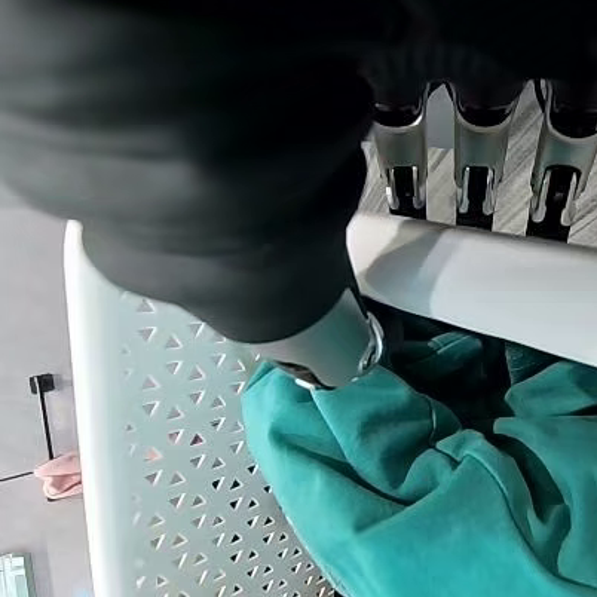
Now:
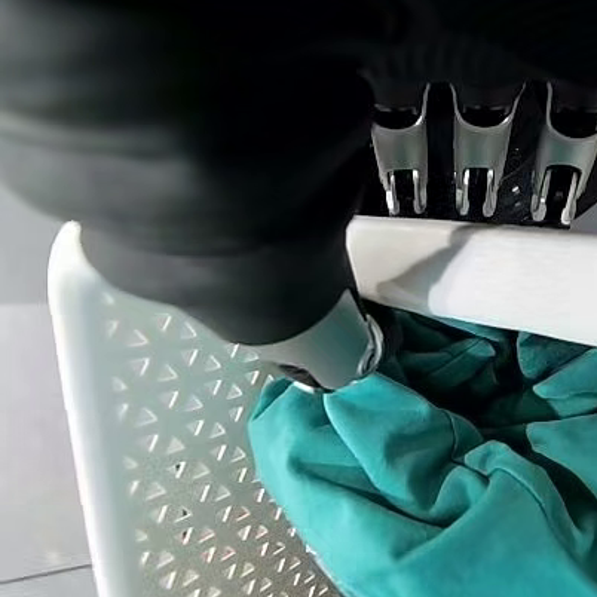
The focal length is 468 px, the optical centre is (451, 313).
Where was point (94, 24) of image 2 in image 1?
on the gripper
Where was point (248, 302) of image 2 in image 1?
on the gripper
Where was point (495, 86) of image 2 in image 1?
on the gripper
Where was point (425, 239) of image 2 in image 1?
moved
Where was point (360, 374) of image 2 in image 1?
on the gripper
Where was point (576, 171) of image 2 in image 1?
on the gripper
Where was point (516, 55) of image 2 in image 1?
on the gripper
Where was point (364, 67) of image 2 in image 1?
on the gripper
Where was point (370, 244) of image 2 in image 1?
moved
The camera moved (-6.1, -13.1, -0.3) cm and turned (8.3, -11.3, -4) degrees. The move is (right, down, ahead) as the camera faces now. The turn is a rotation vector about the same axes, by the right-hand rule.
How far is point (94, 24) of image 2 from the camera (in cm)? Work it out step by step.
Match in image 1: it moves with the camera, so can't triangulate
Depth by eye ≈ 4.0 cm
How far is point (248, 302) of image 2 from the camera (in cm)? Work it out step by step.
Match in image 1: it moves with the camera, so can't triangulate
Depth by eye ≈ 7.3 cm
